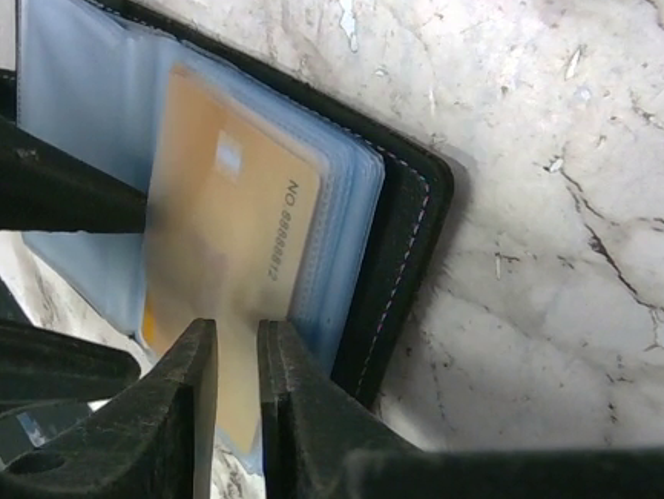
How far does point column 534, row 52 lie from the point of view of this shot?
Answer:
10.9 cm from the camera.
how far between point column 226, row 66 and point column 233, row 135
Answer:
About 1.7 cm.
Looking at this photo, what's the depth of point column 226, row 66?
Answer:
14.8 cm from the camera.
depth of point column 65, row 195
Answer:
About 15.8 cm from the camera.
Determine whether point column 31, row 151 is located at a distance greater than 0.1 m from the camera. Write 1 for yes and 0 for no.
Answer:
1
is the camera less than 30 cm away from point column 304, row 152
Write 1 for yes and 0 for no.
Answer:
1
